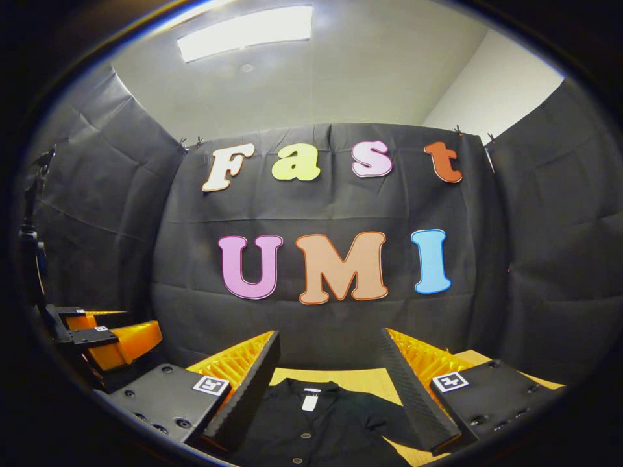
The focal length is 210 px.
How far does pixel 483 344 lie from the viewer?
61.3cm

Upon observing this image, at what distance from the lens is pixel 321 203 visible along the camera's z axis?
2.922 feet

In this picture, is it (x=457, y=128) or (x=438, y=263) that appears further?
(x=457, y=128)

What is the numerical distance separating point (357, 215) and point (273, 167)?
0.489 m

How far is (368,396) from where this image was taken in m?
0.440

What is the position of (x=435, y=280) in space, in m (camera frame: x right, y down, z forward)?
(0.504, 0.206, 0.743)

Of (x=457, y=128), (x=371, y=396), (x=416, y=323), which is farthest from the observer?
(x=457, y=128)

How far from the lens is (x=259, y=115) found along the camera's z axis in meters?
2.165

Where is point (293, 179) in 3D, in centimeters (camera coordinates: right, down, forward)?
(-8.2, -28.0, 95.1)

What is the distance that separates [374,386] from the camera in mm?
534

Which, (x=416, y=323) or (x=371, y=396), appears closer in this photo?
(x=371, y=396)

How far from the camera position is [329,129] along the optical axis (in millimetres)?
1038

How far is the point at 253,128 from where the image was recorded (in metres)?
2.388

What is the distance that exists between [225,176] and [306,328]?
2.889ft

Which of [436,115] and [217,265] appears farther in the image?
[436,115]

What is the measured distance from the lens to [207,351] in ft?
2.440

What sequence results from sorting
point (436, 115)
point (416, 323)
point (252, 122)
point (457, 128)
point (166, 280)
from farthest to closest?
1. point (252, 122)
2. point (436, 115)
3. point (457, 128)
4. point (166, 280)
5. point (416, 323)

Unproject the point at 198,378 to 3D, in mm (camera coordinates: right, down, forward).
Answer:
(-48, 65, 58)

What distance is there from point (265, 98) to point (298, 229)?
2050 mm

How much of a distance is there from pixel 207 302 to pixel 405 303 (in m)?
0.829

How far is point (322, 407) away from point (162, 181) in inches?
50.59

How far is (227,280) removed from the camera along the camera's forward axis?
2.735ft

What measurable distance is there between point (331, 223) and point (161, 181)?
90.8 centimetres
